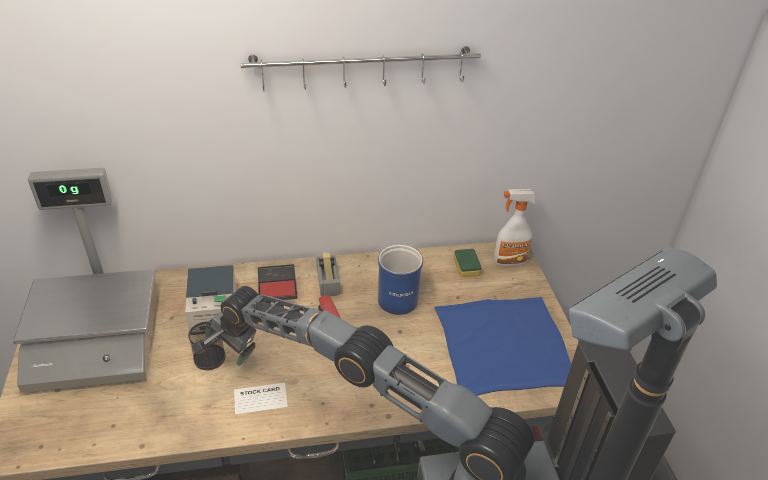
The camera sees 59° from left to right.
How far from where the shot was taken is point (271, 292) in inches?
76.95

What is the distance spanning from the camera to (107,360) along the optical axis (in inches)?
66.19

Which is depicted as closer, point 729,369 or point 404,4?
point 404,4

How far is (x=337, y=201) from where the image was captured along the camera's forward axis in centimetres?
198.8

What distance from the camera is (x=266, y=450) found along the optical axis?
160.7 centimetres

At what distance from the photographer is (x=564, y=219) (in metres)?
2.185

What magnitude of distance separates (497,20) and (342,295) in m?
0.866

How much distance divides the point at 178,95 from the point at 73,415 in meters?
0.821

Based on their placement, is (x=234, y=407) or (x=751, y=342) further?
(x=751, y=342)

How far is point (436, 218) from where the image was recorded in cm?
209.2

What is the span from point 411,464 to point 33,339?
1.136 metres

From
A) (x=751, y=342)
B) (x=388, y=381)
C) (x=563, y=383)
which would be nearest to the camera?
(x=388, y=381)

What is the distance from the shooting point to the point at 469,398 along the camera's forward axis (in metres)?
1.301

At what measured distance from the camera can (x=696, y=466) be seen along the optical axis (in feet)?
7.601

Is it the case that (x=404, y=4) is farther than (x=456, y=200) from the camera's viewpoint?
No

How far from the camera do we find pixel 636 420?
97.1 cm

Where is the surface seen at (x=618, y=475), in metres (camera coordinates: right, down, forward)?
(0.366, 0.368, 1.058)

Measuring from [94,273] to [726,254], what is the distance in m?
1.861

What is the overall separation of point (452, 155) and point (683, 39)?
0.694 metres

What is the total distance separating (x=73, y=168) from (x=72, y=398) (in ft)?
1.937

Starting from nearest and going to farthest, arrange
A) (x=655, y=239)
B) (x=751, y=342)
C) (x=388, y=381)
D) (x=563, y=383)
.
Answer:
(x=388, y=381) → (x=563, y=383) → (x=751, y=342) → (x=655, y=239)

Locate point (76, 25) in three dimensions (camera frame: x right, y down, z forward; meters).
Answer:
(-0.703, -0.491, 1.548)

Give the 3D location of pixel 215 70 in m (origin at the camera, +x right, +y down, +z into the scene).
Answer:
(-0.416, -0.418, 1.671)
